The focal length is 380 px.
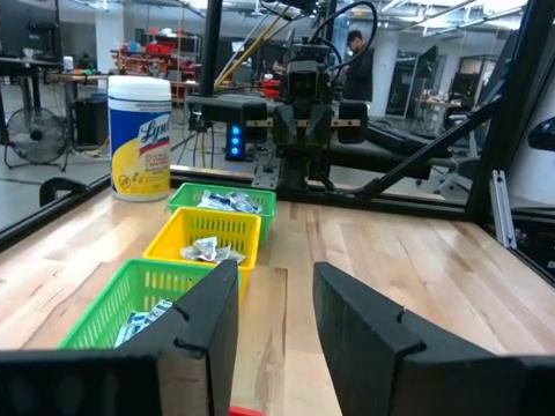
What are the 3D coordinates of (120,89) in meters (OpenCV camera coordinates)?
(-0.259, -0.195, 0.597)

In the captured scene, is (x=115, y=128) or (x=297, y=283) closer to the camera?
(x=297, y=283)

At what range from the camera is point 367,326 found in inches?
2.79

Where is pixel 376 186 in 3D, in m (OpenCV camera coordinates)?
(0.196, -0.043, 0.771)

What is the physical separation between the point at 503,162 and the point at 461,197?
128 millimetres

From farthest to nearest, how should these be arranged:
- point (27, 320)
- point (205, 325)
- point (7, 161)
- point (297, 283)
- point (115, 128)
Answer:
1. point (7, 161)
2. point (115, 128)
3. point (297, 283)
4. point (27, 320)
5. point (205, 325)

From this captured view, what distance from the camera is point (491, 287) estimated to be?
0.533 m

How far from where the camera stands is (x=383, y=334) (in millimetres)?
67

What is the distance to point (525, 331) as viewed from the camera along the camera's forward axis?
1.473ft

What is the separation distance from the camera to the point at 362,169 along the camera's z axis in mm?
1037

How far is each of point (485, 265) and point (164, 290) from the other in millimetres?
480

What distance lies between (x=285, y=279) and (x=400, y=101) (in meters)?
4.018

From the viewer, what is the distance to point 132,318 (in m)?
0.336

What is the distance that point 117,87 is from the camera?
59.8cm

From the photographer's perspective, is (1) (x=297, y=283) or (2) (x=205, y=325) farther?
(1) (x=297, y=283)

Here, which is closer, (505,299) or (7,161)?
(505,299)

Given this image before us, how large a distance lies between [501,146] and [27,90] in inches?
141.11

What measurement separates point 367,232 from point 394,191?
20.7 centimetres

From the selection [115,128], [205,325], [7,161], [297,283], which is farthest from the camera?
[7,161]

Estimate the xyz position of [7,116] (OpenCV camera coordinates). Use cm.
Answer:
(-255.6, -87.2, 331.4)

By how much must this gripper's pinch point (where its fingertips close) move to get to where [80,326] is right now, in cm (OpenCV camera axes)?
(-14.9, 6.9, 15.9)

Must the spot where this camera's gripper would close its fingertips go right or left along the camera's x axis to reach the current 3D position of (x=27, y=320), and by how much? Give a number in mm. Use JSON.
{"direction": "left", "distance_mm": 248}

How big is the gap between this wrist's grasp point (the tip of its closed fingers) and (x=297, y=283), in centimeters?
37.7

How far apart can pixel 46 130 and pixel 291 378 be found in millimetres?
3440

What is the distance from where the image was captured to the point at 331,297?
89 millimetres

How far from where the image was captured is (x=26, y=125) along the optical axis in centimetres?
304.0

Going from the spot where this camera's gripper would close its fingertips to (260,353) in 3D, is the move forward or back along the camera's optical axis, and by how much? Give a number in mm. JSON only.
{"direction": "forward", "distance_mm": 246}
